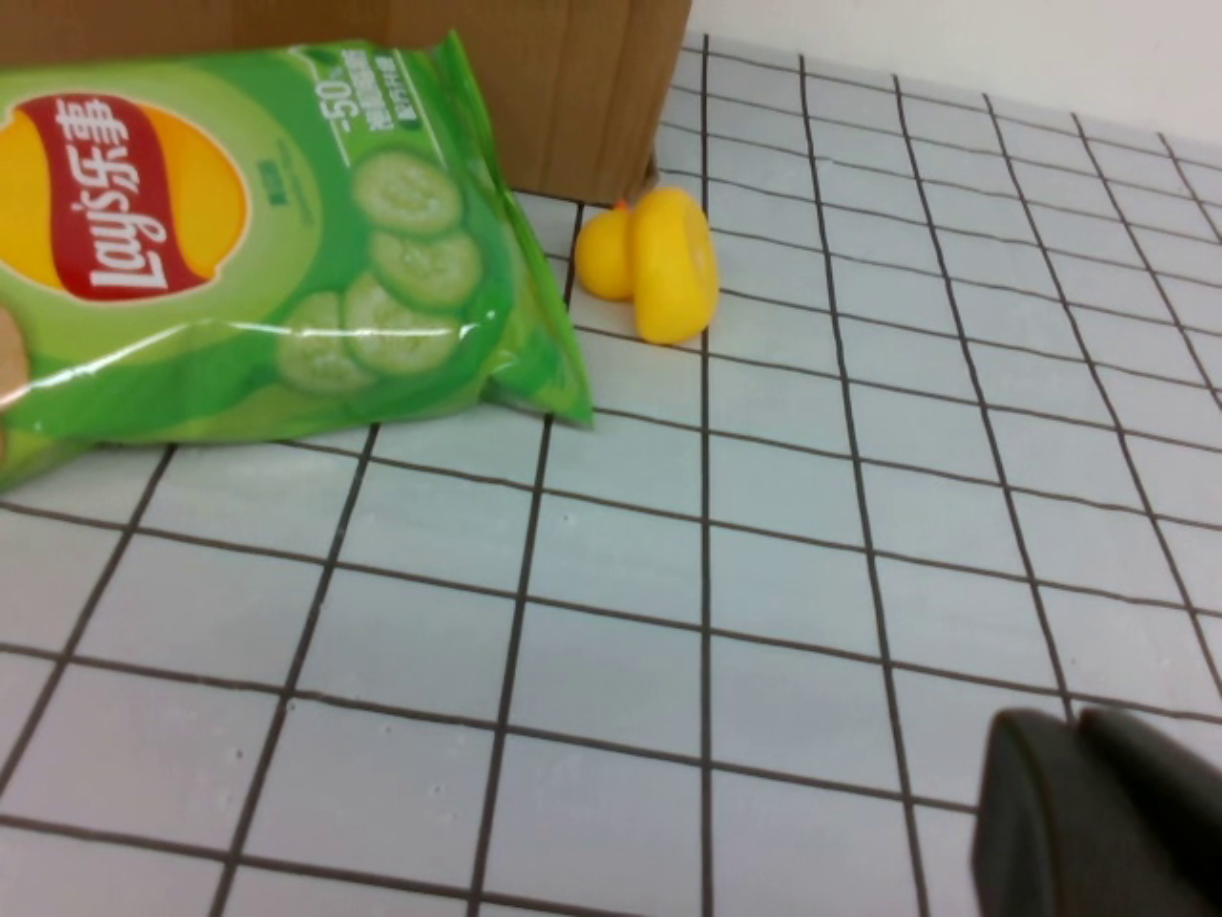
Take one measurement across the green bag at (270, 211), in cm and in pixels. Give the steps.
Actual size ≈ 11.0 cm
Opposite edges: (253, 53), (295, 436)
Apparent size = √((295 − 253)² + (436 − 53)²) = 385 px
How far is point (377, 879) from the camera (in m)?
0.234
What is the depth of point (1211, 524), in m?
0.374
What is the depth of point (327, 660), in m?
0.269
